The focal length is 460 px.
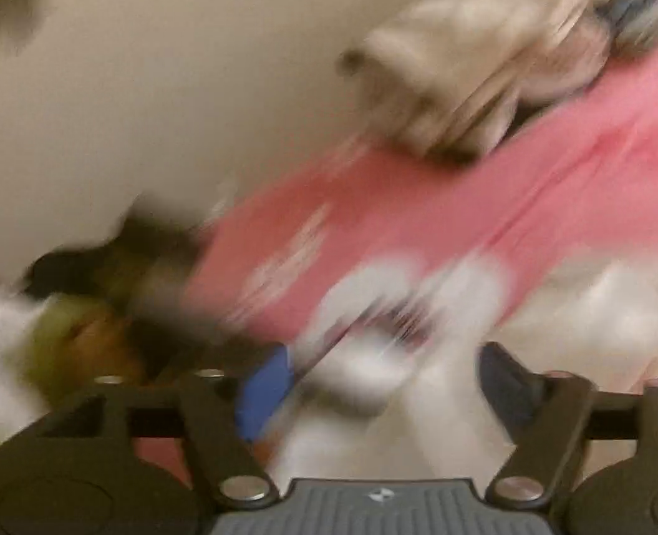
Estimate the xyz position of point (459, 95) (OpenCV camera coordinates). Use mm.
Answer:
(140, -191, 474)

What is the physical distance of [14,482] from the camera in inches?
2.10

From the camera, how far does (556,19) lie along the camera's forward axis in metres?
0.47

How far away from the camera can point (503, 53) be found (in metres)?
0.46

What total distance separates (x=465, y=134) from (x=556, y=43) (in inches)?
6.53

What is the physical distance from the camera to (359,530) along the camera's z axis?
5.1cm

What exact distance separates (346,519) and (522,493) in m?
0.02

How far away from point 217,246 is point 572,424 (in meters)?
0.57

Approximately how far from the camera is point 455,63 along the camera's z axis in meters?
0.48

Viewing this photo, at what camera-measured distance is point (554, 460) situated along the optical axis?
6.1cm

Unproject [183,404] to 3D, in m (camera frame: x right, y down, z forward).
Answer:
(-0.029, 0.026, 0.085)

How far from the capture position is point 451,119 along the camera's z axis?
1.575 ft

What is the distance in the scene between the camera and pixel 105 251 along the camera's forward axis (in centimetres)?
26.4

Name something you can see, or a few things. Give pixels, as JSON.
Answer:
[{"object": "cream sweatshirt", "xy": [655, 332]}]

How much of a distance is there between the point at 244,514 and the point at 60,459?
3.2 centimetres
